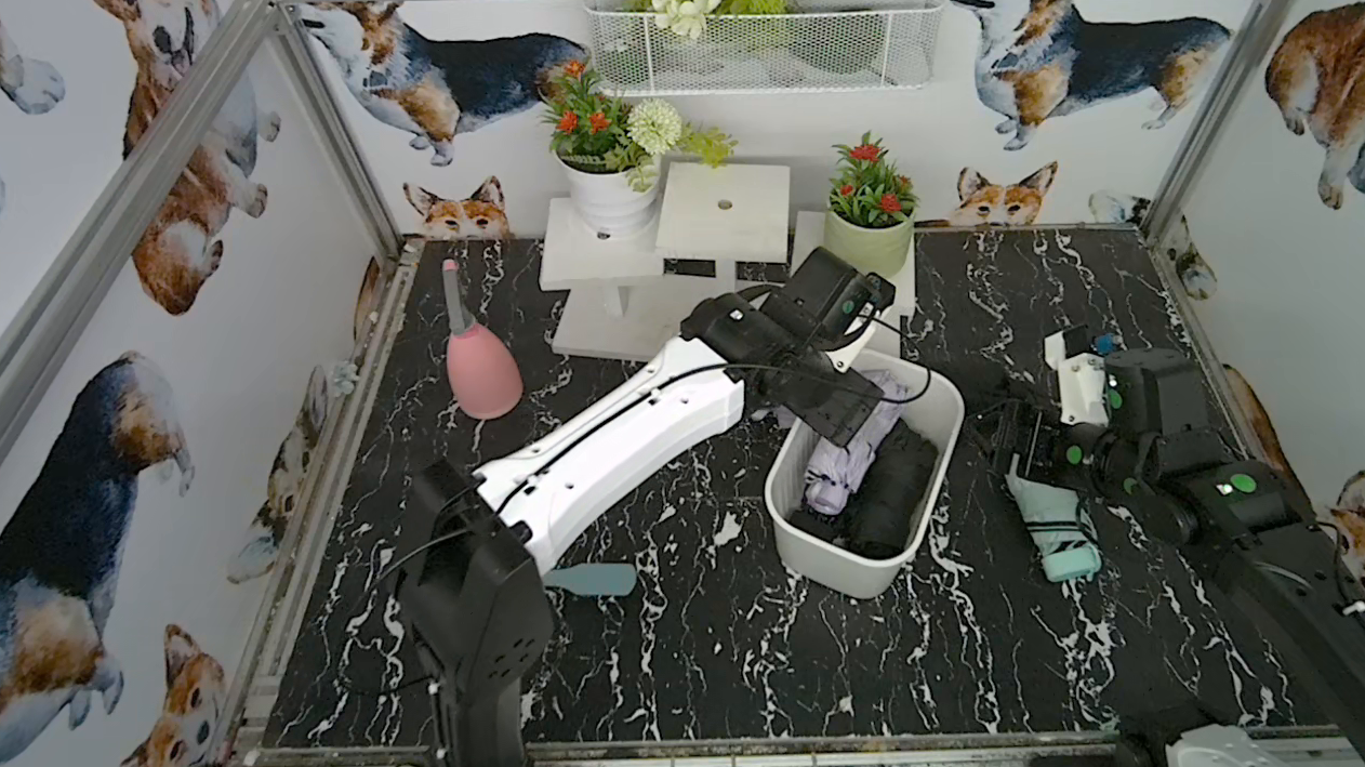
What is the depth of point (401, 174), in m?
1.181
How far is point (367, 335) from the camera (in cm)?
118.9
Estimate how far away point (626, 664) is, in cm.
84.7
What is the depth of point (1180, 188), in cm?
119.9
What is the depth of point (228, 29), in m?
0.876
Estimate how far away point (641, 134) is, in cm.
91.8
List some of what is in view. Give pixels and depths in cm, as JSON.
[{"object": "mint green folded umbrella", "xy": [1054, 517], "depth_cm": 90.1}, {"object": "white pot red flowers", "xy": [607, 160], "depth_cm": 90.5}, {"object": "pink bulb squeeze bottle", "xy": [486, 381], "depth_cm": 99.8}]
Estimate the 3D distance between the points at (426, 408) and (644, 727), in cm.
49.1
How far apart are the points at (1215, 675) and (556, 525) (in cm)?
74.4
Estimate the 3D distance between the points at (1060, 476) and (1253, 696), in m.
0.368
